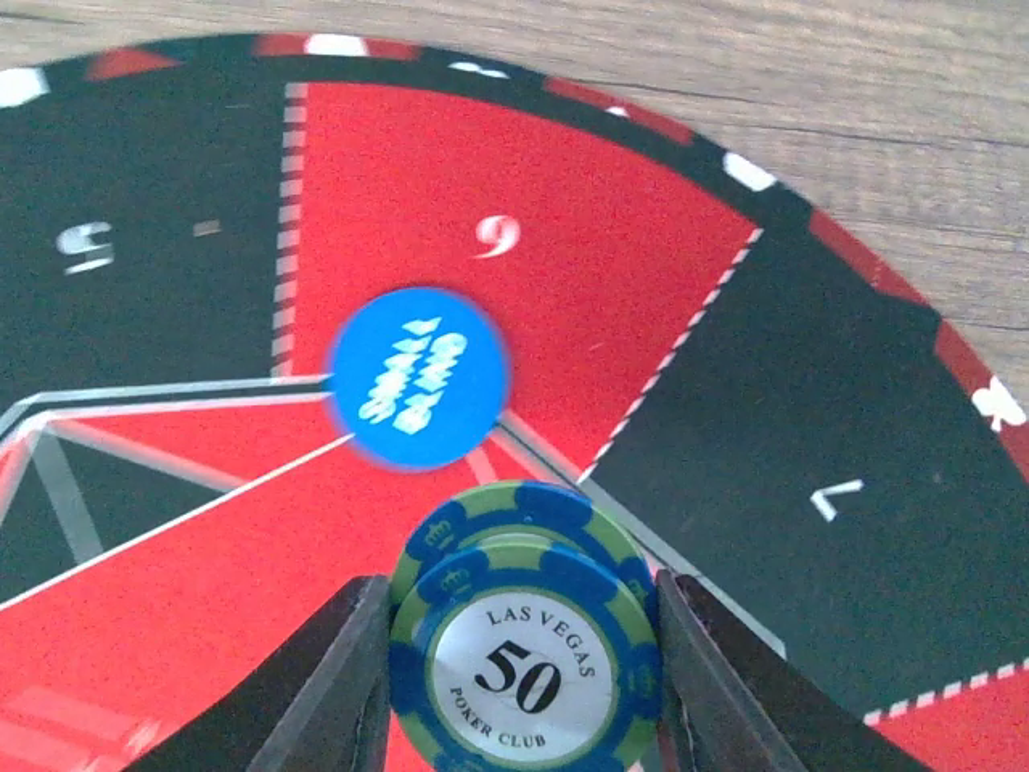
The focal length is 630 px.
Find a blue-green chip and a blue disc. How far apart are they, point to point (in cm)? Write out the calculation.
Blue-green chip: pixel (526, 663), depth ~ 8.6 cm
Blue disc: pixel (420, 357), depth ~ 17.1 cm
Gap in the image plane ~ 5.3 cm
Depth gap = 17.1 - 8.6 = 8.5 cm
Total distance = sqrt(gap in the image plane**2 + depth gap**2) = sqrt(5.3**2 + 8.5**2) = 10.0 cm
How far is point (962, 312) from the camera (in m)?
0.18
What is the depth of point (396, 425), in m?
0.17
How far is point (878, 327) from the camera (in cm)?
17.7
